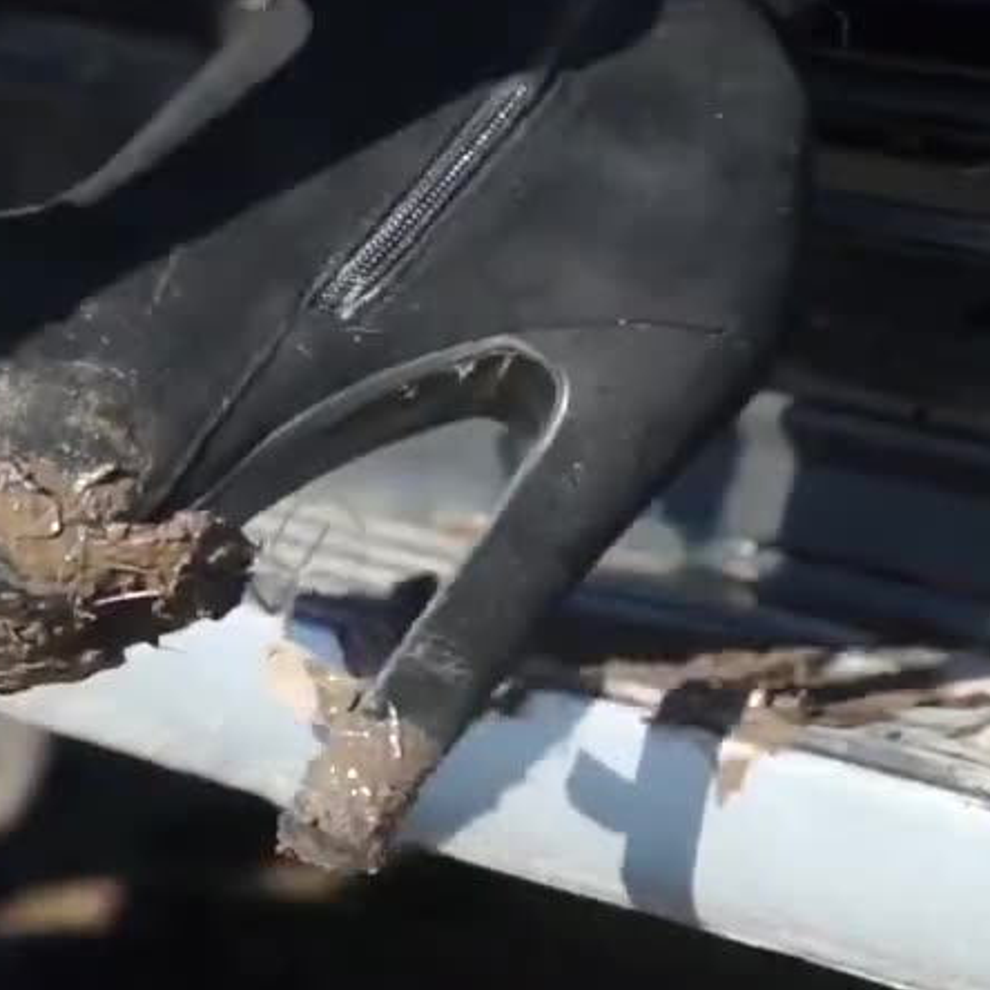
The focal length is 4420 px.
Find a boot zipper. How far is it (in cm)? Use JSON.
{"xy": [426, 199], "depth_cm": 95.2}
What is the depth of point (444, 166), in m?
0.954
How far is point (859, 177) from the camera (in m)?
1.115
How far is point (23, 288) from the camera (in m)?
0.918
